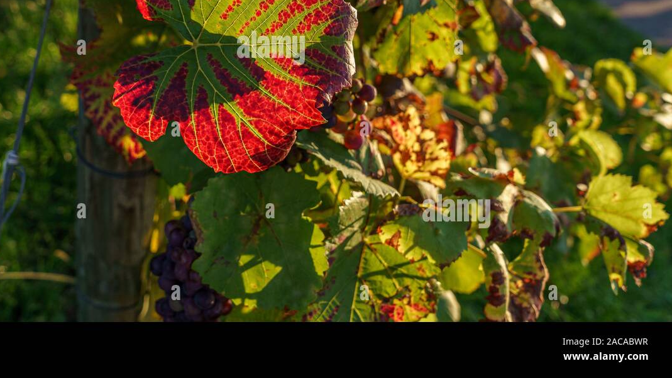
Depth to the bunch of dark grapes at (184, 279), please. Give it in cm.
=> 73.7
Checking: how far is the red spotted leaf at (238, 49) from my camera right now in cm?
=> 56.0
